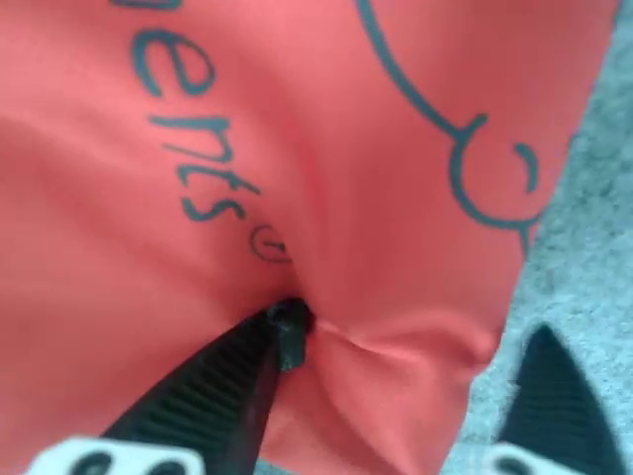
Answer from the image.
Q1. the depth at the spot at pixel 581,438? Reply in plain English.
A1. The spot at pixel 581,438 is at a depth of 8 cm.

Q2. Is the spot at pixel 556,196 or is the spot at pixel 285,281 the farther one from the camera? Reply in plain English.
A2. Of the spot at pixel 556,196 and the spot at pixel 285,281, the one with the larger depth is the spot at pixel 285,281.

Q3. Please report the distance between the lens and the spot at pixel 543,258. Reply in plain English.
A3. The depth of the spot at pixel 543,258 is 11 cm.

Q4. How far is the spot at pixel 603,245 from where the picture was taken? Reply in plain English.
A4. The spot at pixel 603,245 sits 11 cm from the camera.

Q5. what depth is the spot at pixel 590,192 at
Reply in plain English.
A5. The distance from the camera to the spot at pixel 590,192 is 10 cm.

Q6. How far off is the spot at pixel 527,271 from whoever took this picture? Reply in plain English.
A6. Looking through the camera, the spot at pixel 527,271 is about 11 cm away.

